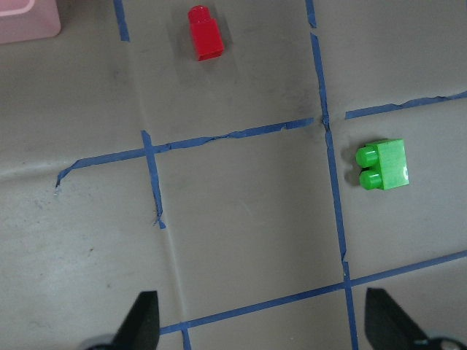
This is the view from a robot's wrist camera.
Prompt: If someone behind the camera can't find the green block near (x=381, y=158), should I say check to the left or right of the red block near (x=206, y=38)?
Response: Right.

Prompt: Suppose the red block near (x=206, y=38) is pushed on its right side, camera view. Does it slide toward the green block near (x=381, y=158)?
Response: No.

